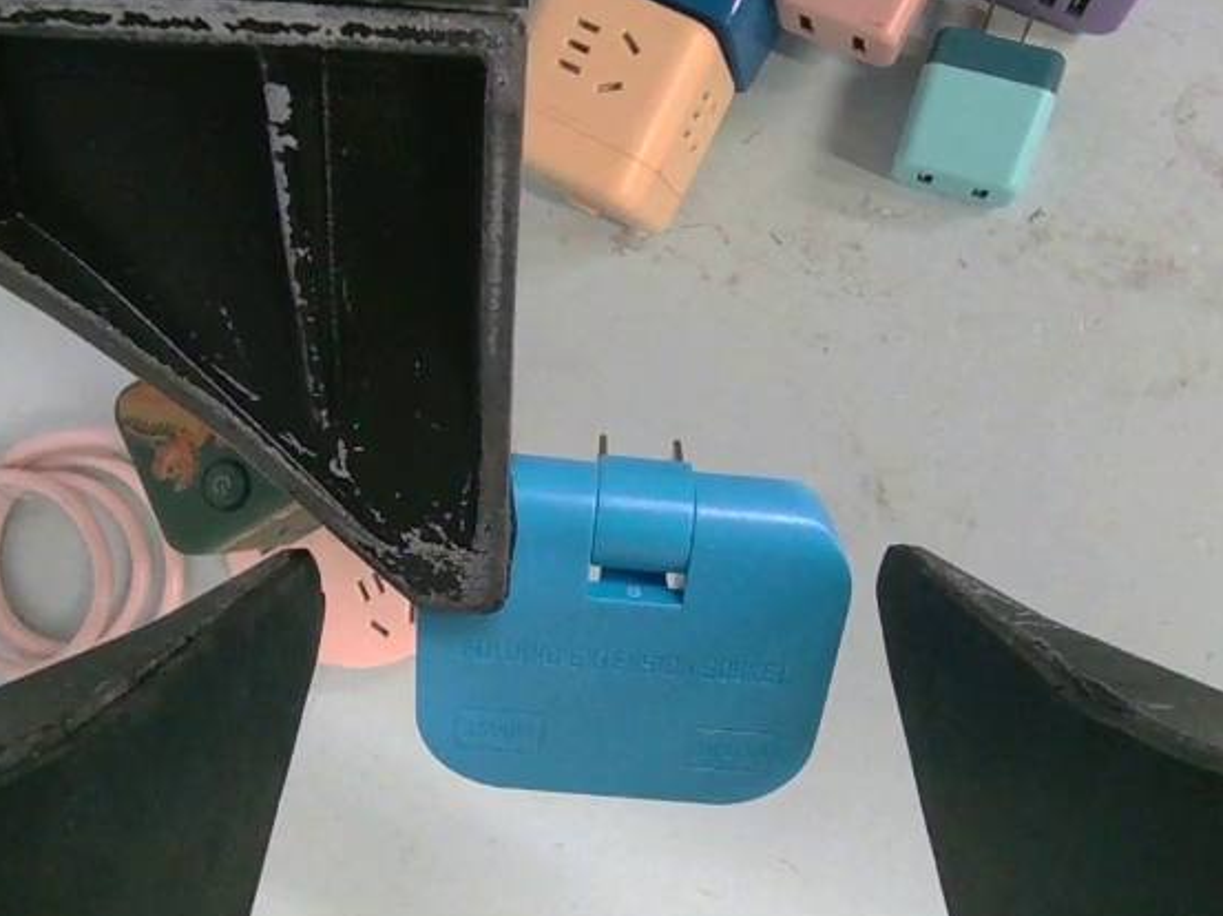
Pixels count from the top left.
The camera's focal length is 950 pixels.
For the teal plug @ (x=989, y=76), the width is 4.1 cm.
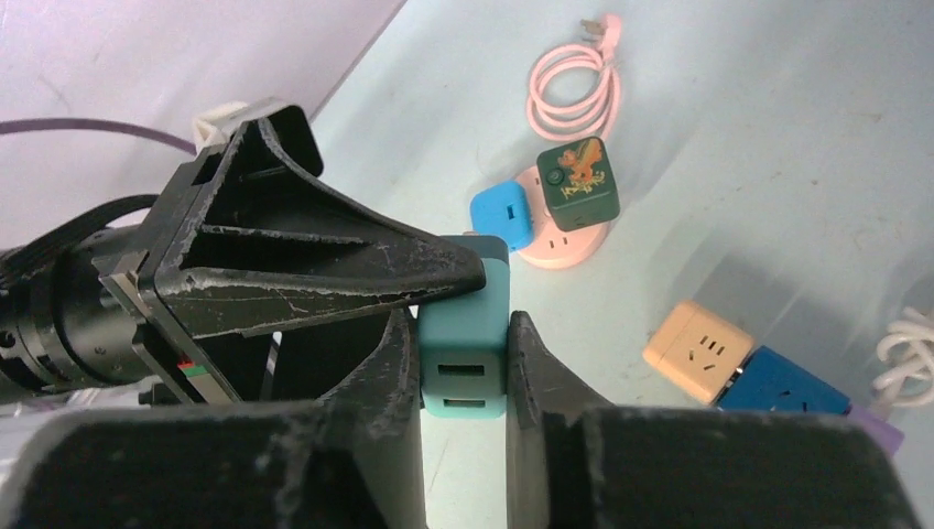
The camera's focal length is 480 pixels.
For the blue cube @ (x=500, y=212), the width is 5.7 cm.
